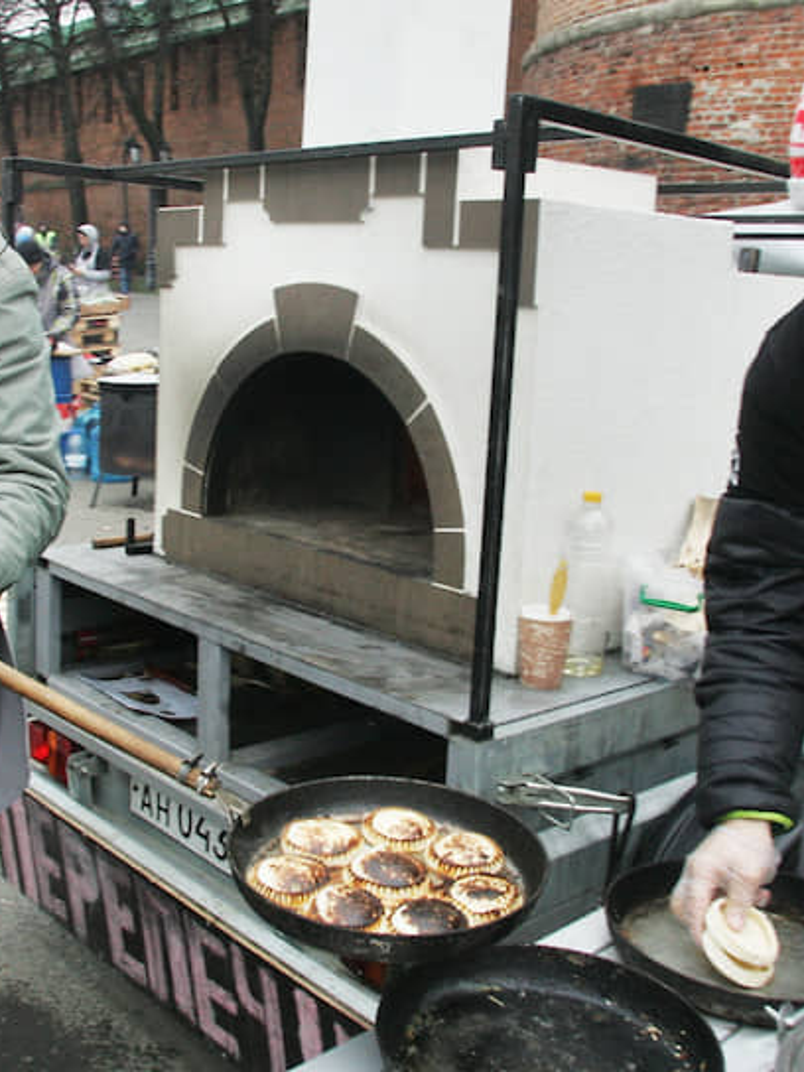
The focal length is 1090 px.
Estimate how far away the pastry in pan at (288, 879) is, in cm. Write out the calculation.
Edges: (248, 877), (329, 877)
Actual size ≈ 12.9 cm
Apparent size = 329 - 248 = 81 px
Depth = focal length · actual size / apparent size = 1090 · 12.9 / 81 = 173.6 cm
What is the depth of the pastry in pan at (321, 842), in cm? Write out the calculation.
Edges: (284, 829), (356, 847)
Actual size ≈ 12.6 cm
Apparent size = √((356 - 284)² + (847 - 829)²) = 74 px
Depth = focal length · actual size / apparent size = 1090 · 12.6 / 74 = 185.6 cm
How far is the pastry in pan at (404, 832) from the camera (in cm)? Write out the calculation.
Edges: (365, 820), (432, 837)
Actual size ≈ 12.1 cm
Apparent size = √((432 - 365)² + (837 - 820)²) = 69 px
Depth = focal length · actual size / apparent size = 1090 · 12.1 / 69 = 191.1 cm
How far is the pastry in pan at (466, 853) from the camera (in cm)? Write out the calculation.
Edges: (427, 858), (501, 849)
Actual size ≈ 13.1 cm
Apparent size = √((501 - 427)² + (858 - 849)²) = 75 px
Depth = focal length · actual size / apparent size = 1090 · 13.1 / 75 = 190.4 cm
